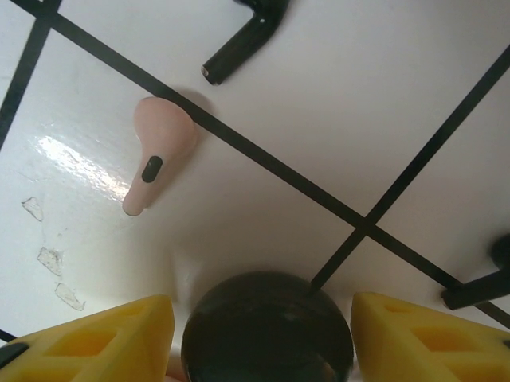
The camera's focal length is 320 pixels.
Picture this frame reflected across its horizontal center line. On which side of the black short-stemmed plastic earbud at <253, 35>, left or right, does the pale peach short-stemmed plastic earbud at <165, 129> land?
Left.
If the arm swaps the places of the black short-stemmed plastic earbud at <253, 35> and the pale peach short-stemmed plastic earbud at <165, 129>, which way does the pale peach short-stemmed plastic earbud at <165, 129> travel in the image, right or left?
Right.
